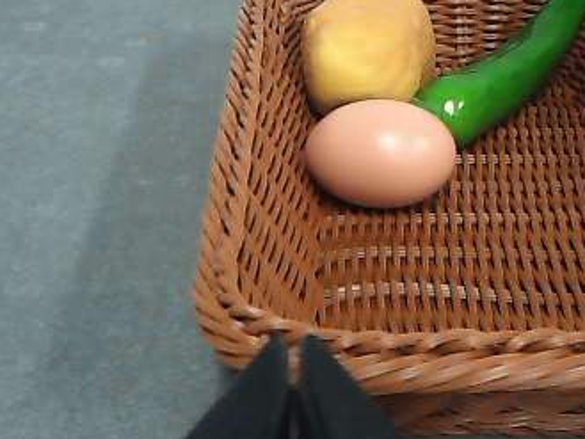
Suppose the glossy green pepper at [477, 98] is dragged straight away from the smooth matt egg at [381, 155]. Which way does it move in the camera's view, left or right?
Right
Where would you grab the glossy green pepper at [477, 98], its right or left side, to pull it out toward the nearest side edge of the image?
Right
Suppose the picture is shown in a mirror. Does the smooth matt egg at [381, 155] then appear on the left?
Yes
